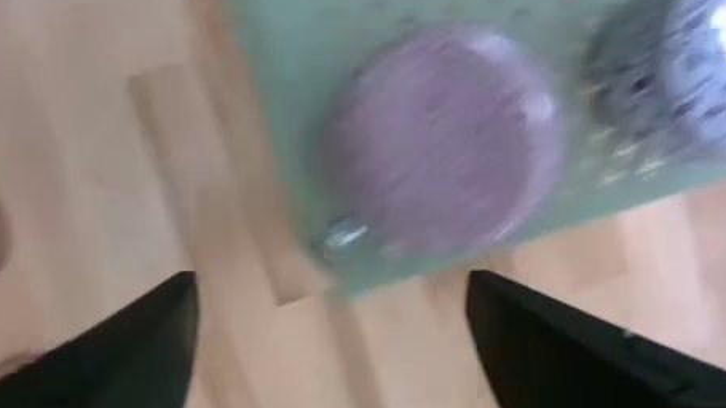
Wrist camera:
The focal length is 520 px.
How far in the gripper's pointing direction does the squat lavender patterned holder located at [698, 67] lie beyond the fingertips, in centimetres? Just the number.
4.9
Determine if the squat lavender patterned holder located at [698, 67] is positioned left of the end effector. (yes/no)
No.
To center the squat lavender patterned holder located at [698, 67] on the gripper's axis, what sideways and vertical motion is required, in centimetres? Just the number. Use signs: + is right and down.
9.9, -4.3
